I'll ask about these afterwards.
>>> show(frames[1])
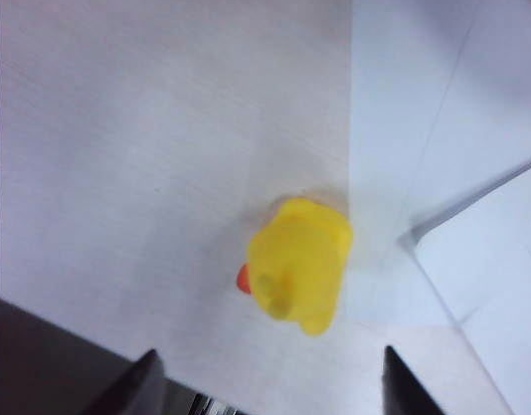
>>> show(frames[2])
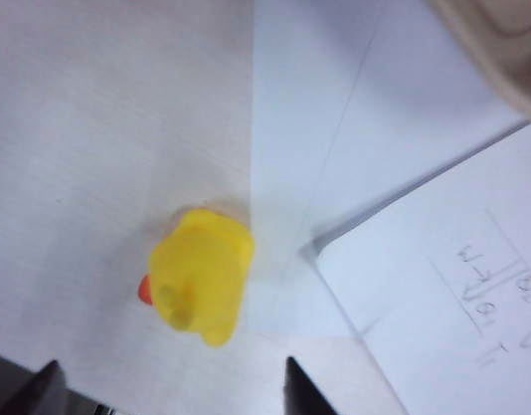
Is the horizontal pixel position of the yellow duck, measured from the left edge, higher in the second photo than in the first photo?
no
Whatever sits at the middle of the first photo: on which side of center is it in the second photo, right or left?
left
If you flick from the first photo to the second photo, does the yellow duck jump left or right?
left
